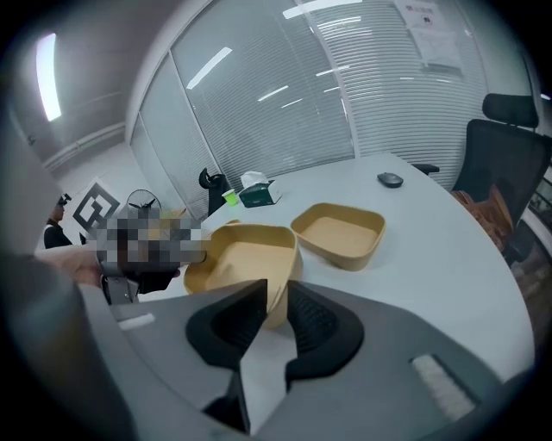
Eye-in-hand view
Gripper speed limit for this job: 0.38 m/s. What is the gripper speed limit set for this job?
0.38 m/s
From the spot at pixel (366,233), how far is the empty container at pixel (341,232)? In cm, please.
5.1cm
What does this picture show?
A gripper's dark jaws are held over a white table with open containers on it, in an office-like room.
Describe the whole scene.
A wide-angle view looks past a gripper's black jaws at a white table holding two open yellowish containers, a tissue box and a small dark object. Behind the table are glass partitions with blinds, and a black office chair stands on the right. A person is partly visible on the far left, and part of the image is pixelated.
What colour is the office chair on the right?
The office chair is black.
